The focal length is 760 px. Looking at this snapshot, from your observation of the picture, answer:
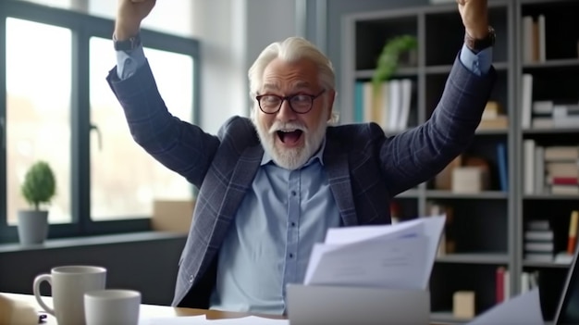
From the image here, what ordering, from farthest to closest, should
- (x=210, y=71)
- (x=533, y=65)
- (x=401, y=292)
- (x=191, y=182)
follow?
(x=210, y=71)
(x=533, y=65)
(x=191, y=182)
(x=401, y=292)

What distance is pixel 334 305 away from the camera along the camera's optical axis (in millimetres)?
1115

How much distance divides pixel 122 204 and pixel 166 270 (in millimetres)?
452

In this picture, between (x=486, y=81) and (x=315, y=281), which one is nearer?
(x=315, y=281)

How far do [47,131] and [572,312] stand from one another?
2995 mm

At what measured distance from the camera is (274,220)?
6.40 feet

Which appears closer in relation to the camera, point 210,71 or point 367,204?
point 367,204

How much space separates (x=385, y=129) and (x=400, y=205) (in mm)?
434

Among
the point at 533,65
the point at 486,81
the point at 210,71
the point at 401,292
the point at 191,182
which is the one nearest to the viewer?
the point at 401,292

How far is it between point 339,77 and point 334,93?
2217 millimetres

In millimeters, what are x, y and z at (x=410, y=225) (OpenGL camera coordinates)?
(179, -93, -1122)

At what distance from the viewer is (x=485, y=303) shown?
3898 millimetres

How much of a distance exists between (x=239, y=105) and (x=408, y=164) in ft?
8.61

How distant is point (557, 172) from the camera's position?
360 centimetres

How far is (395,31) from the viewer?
4121 mm

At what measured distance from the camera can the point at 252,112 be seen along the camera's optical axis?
2.12 metres

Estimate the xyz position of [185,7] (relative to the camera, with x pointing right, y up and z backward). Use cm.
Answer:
(-60, 89, -436)

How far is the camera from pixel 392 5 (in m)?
4.12

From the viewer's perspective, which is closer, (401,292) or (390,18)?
(401,292)

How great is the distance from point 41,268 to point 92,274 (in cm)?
226

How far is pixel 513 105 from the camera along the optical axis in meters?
3.62

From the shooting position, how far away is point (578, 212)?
360 cm

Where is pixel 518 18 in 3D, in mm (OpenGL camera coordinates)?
(1084, 683, -3588)
